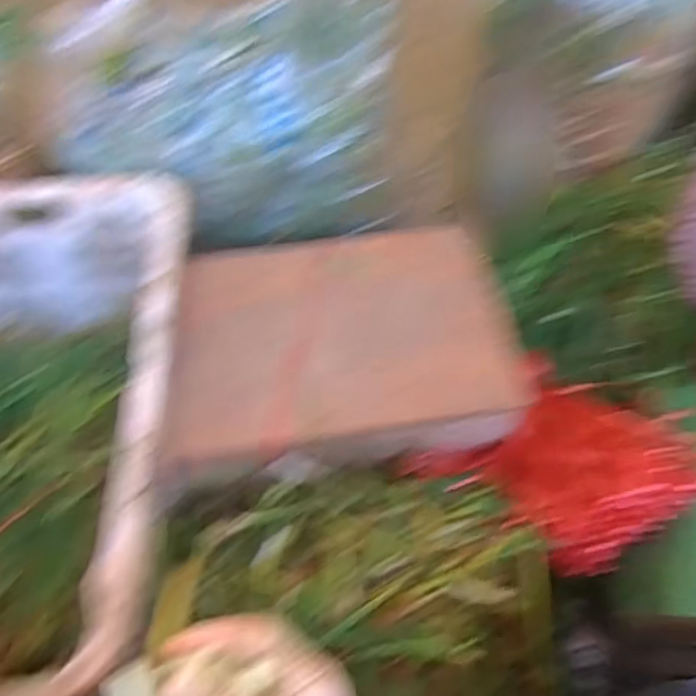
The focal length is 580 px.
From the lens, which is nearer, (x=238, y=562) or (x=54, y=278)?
(x=238, y=562)

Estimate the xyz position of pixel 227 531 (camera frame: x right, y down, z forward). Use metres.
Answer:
(-0.148, 0.227, 0.721)

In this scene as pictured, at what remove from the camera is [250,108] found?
3.009 feet

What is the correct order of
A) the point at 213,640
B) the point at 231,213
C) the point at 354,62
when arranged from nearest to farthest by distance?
1. the point at 213,640
2. the point at 354,62
3. the point at 231,213

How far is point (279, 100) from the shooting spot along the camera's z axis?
909 millimetres

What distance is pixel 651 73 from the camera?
89.9 centimetres

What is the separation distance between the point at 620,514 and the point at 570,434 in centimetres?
12.3

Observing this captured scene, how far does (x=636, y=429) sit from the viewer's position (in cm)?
76.6

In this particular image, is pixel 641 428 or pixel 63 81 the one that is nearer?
pixel 641 428

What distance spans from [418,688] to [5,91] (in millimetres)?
1003

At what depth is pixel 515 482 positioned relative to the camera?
2.422 ft

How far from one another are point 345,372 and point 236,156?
427 millimetres

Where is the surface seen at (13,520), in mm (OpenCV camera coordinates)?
(-415, 214, 728)

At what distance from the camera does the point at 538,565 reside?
671 millimetres

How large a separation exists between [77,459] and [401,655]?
1.657ft

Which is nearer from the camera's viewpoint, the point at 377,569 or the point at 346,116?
the point at 377,569

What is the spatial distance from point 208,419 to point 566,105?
2.319 ft

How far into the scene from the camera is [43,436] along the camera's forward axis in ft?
2.725

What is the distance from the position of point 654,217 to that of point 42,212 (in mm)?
946

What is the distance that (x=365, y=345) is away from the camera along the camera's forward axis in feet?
2.544

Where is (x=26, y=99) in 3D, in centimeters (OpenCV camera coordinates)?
(-51.0, -39.5, 92.8)

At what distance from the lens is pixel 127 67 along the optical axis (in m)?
1.015

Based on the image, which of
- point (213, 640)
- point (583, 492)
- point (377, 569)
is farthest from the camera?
point (583, 492)
